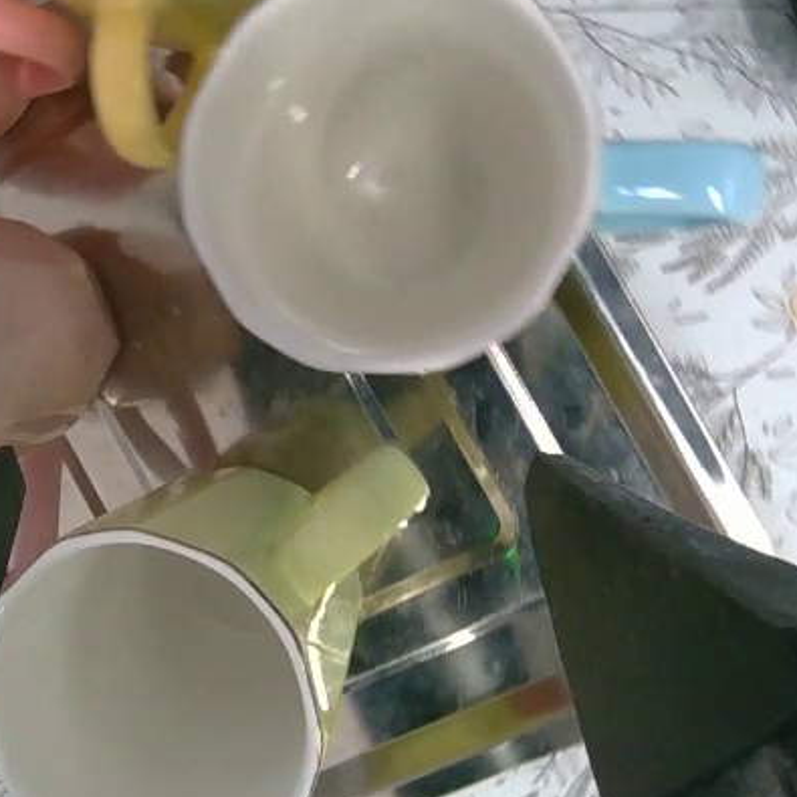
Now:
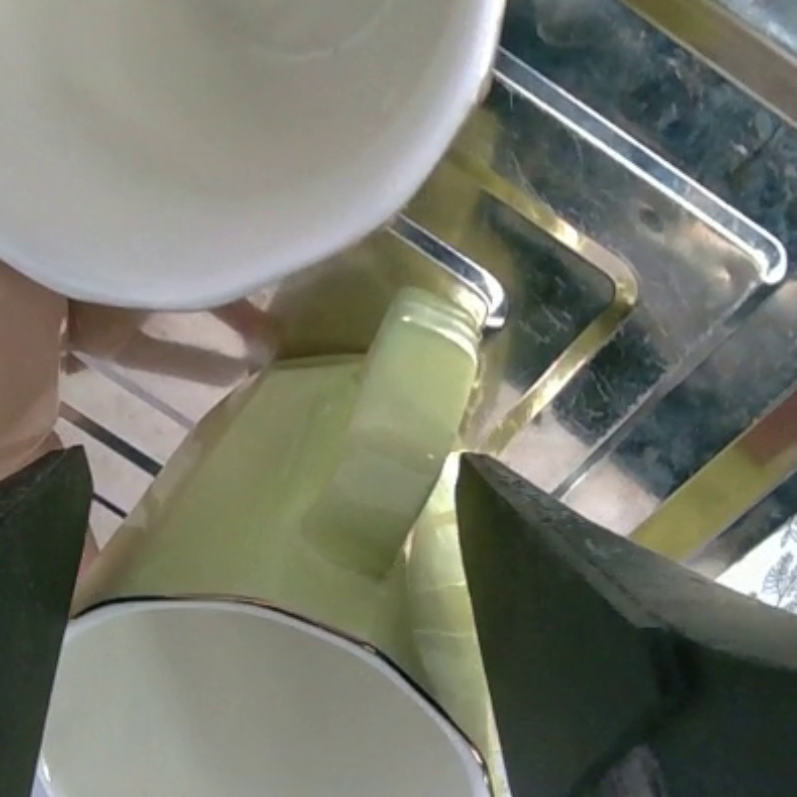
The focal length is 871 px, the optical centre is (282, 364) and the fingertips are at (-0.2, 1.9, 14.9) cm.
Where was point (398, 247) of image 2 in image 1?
[369, 432]
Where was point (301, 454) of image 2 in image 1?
[274, 515]
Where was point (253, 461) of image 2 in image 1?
[241, 501]
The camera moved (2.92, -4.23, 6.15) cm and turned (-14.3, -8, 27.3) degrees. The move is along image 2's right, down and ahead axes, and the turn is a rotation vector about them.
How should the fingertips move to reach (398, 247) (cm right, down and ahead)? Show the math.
In image 1: (369, 432)
Lens distortion: small
Corrected for the turn = (369, 432) rotated by (14.3, 8, -27.3) degrees = (463, 140)
Parallax in y = 140 - 247 = -107 px
Pixels from centre = 140 - 364 = -224 px
Depth = (focal length * move down - pixels from centre * move ahead) / parallax = (871 * (-4.23) - (-224) * 6.15) / (-107) = (-3684.33 - (-1377.6)) / (-107) = -2306.73 / (-107) = 21.6 cm
Right of the camera = (x - centre x) * depth / focal length = (398 - 282) * 21.6 / 871 = 2.9 cm
Down from the camera = (y - centre y) * depth / focal length = (247 - 364) * 21.6 / 871 = -2.9 cm
Offset = (right, down, depth) - fingertips = (2.9, -2.9, 21.6) - (-0.2, 1.9, 14.9) = (3.1, -4.8, 6.7) cm
Between the fingers? no
